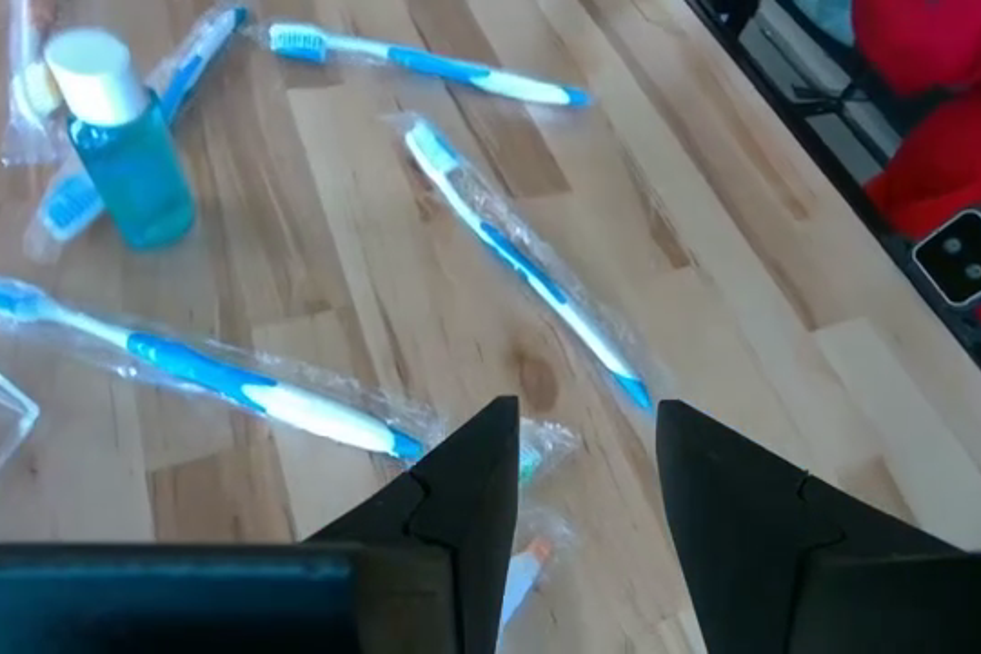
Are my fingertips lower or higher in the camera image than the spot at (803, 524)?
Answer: higher
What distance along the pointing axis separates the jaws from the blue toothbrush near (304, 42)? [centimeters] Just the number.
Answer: 26.7
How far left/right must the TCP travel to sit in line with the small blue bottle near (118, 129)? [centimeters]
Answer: left: 15.4
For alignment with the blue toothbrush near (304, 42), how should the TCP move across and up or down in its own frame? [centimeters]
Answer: left: 14.2, then up: 9.6
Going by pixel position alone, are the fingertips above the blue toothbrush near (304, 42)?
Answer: no
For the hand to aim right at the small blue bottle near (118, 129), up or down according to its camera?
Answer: up
